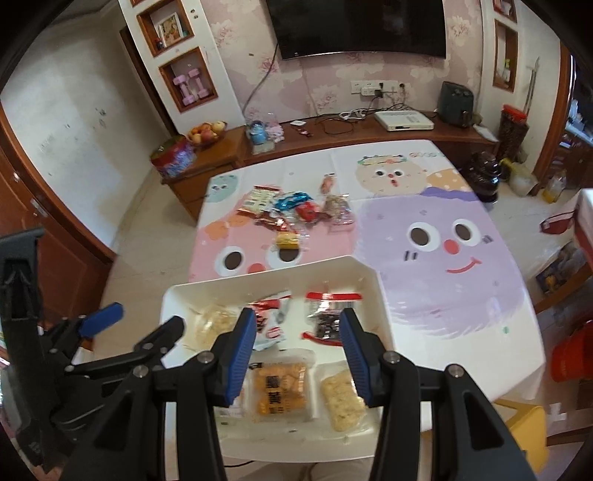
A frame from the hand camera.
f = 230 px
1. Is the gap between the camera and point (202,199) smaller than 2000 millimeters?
yes
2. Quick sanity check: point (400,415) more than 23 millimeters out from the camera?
yes
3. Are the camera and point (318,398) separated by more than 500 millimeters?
no
